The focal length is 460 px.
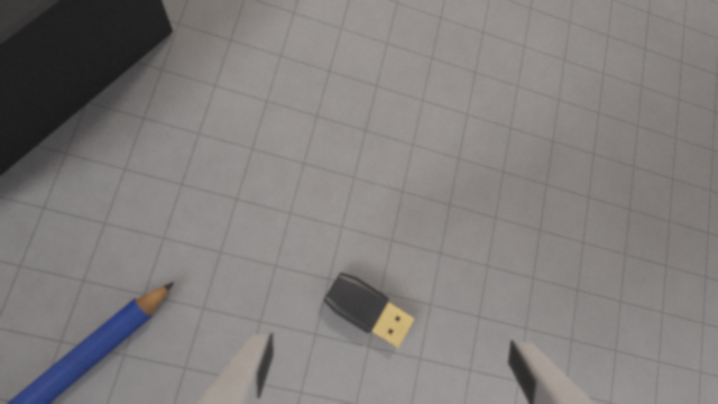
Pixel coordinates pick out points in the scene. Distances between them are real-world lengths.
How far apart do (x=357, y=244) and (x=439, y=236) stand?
1.33 inches

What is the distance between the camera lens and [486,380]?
0.584 feet

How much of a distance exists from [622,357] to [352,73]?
16.3 cm

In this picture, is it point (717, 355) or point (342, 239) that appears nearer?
point (342, 239)

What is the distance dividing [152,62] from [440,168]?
12.1 centimetres

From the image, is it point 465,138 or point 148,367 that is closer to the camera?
point 148,367

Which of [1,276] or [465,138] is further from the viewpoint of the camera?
[465,138]

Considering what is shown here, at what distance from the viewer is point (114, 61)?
16.3 centimetres

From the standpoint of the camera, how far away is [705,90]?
226 millimetres

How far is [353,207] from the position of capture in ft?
0.594

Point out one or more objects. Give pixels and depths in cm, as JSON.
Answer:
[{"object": "plug", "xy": [367, 309], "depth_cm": 16.7}, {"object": "pen", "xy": [91, 349], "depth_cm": 14.7}]

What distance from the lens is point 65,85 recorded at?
151 mm

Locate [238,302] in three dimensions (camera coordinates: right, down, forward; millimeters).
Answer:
(-44, 36, 166)

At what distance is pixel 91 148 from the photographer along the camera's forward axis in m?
0.167

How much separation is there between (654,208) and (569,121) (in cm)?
5.5

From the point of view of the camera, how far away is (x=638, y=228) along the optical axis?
204 millimetres

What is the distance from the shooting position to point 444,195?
189 millimetres

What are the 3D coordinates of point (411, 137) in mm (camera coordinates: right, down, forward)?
(22, -27, 191)
